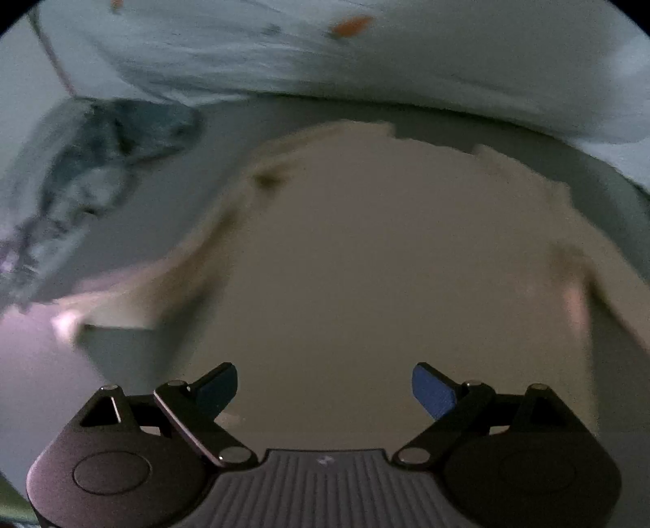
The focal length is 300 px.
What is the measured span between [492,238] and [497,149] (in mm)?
187

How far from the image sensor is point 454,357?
7.82 inches

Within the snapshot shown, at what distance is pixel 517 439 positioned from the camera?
0.056m

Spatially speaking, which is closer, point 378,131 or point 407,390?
point 407,390

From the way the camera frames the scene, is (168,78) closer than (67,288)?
No

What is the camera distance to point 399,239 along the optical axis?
0.845ft

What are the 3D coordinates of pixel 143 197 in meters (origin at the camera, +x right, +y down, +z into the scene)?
(-0.237, -0.121, 0.331)

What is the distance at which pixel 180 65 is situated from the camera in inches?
15.46

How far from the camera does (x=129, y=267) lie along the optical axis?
26.9cm

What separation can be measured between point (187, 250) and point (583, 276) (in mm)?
402

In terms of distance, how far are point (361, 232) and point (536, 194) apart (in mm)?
231

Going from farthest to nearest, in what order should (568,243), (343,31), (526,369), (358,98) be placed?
(358,98) → (343,31) → (568,243) → (526,369)

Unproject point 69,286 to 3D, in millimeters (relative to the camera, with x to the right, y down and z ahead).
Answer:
(-307, -4, 267)

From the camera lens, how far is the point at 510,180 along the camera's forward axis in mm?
298

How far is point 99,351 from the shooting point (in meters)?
0.220

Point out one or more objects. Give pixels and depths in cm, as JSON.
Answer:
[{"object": "grey table", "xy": [171, 211], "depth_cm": 30.7}, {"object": "crumpled dark blue-grey garment", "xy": [89, 171], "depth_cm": 31.2}, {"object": "cream long-sleeved sweater", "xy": [386, 260], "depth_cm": 24.7}]

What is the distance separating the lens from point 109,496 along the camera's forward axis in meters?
0.036

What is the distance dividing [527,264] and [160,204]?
1.329ft
